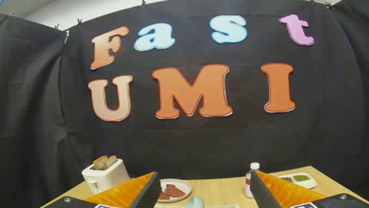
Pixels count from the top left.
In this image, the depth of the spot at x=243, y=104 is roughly 77.5 cm.
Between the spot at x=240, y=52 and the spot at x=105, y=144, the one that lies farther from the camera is the spot at x=105, y=144.
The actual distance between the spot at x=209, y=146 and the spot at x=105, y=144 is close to 56.1 cm.
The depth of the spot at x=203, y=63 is 80.7 cm.
